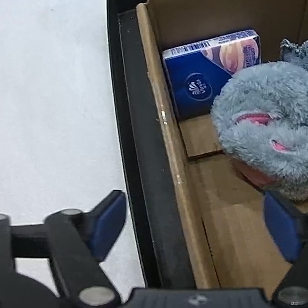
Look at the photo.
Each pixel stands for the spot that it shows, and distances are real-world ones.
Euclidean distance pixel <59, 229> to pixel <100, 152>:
19.4 centimetres.
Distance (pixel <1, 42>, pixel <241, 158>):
35.0 centimetres.
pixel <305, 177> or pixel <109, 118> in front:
Pixel <305, 177>.
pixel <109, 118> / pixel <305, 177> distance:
17.8 centimetres.
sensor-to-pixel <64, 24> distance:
37.7 centimetres.
